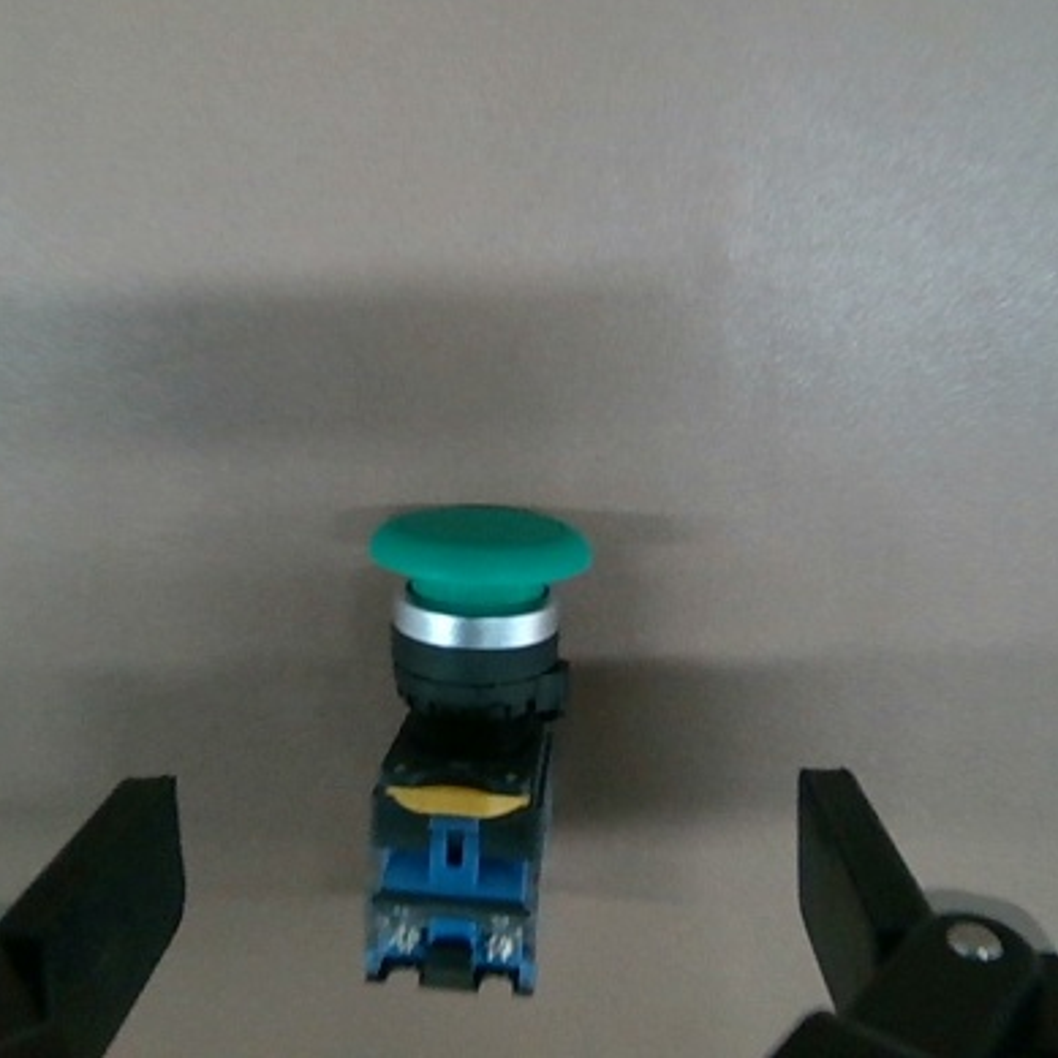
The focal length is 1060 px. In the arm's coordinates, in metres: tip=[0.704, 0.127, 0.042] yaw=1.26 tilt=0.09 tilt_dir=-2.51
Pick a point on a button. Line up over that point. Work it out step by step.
Button: pixel (466, 798)
Going straight down, the gripper lands at: (500, 754)
Error right in the image ≈ -0.005 m
Error up in the image ≈ -0.006 m
Image right, in the arm's axes = (cos(yaw), sin(yaw)) = (cos(1.26), sin(1.26)) = (0.306, 0.952)
Image up, in the arm's axes = (-sin(yaw), cos(yaw)) = (-0.952, 0.306)
Move = error right × image right + error up × image up = -0.005 × (0.306, 0.952) + (-0.006) × (-0.952, 0.306) = (0.004, -0.007) m
New position = tip + move = (0.704, 0.127) + (0.004, -0.007) = (0.708, 0.120) m
Length of the move = √(0.004² + (-0.007)²) = 0.008 m
Lined up to begin with (within 0.02 m)? 0.008 < 0.02, so yes
